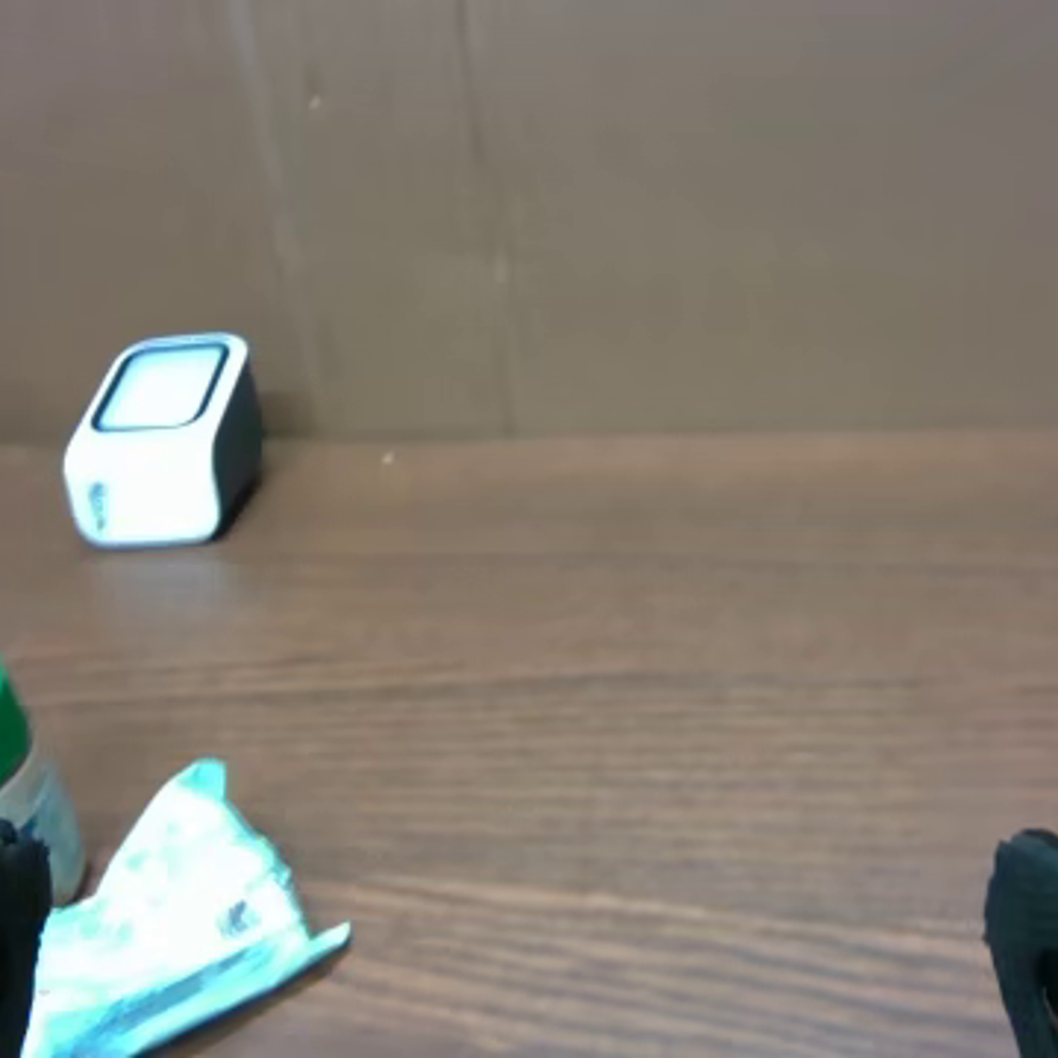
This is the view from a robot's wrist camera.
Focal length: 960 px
Judging by the image, how wide do you think the white barcode scanner is? Spell it out.
Answer: One hundred eleven millimetres.
Give the depth of the soft white-and-green Kleenex tissue pack relative to the camera. Spell it out.
Answer: Two hundred seventy-five millimetres.
